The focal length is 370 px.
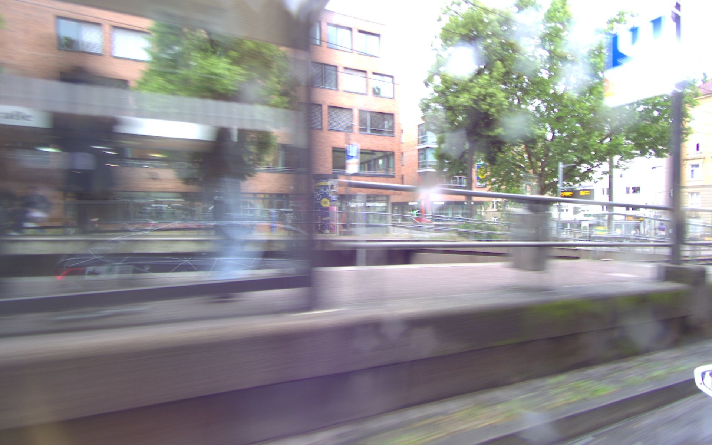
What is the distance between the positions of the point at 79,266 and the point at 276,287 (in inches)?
77.0

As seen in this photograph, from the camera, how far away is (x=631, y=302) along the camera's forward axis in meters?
3.85

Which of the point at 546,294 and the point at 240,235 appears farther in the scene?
the point at 546,294

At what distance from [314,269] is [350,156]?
11.4 metres

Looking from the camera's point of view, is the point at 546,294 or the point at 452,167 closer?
the point at 546,294

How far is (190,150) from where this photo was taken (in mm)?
2224

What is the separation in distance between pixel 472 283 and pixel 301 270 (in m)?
2.64

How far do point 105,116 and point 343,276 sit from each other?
3.19 m

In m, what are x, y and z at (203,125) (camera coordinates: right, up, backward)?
(-0.97, 0.60, -2.28)

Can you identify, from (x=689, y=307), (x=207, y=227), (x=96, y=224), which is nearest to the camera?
(x=96, y=224)

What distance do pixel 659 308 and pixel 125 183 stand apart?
17.4 feet

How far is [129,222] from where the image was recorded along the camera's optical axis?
2.17 metres

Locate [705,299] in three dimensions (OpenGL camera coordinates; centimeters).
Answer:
(433, -89, -456)

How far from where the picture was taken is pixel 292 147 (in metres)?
2.42

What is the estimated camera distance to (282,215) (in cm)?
292

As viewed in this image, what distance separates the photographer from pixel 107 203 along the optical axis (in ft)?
7.36

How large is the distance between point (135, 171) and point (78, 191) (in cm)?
34

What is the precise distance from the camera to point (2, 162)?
231cm

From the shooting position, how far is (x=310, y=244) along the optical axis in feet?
8.01

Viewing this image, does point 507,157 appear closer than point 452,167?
No

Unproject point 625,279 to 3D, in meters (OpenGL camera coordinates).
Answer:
(3.62, -0.70, -4.96)

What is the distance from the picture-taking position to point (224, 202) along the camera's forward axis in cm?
285

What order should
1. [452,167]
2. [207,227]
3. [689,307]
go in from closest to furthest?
[207,227] → [689,307] → [452,167]
